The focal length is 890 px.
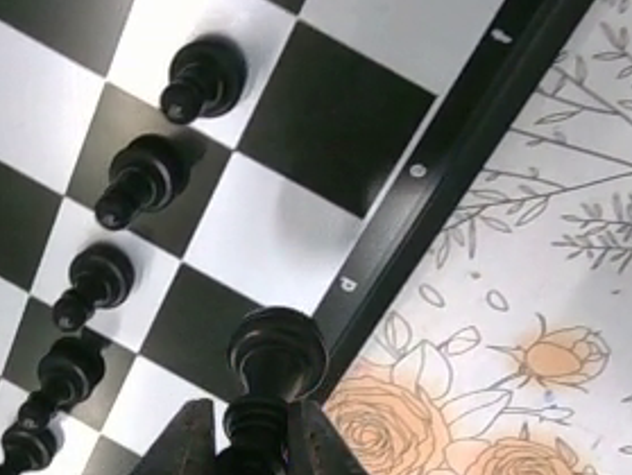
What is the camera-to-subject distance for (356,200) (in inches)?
7.54

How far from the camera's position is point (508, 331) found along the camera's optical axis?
0.22 meters

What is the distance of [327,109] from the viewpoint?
0.605 ft

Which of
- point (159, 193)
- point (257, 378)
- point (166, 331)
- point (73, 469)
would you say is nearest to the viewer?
point (257, 378)

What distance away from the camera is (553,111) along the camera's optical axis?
19.2 cm

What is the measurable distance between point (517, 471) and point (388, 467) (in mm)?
34

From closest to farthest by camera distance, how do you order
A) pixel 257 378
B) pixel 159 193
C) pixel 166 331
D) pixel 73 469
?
pixel 257 378 < pixel 159 193 < pixel 166 331 < pixel 73 469

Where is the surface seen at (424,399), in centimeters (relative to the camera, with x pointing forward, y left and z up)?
(23.0, -2.8, -4.2)

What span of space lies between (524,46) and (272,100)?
50mm

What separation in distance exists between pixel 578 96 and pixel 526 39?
0.03 m

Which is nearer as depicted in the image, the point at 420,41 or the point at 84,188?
the point at 420,41

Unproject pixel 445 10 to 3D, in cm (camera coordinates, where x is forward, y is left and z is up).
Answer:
(17.2, -2.4, 4.2)

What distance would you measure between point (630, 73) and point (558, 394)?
3.16 inches

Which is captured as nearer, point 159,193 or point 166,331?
point 159,193

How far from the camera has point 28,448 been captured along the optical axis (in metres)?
0.24

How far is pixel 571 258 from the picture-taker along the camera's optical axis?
0.20 meters

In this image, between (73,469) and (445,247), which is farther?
(73,469)

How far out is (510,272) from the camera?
0.21 meters

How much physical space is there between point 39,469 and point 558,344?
14.4cm

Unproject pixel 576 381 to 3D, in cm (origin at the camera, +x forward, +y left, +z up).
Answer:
(21.8, -6.3, -3.5)

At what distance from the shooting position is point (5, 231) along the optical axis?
0.705 feet

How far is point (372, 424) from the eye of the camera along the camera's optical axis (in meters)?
0.24

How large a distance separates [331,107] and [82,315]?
7.1cm
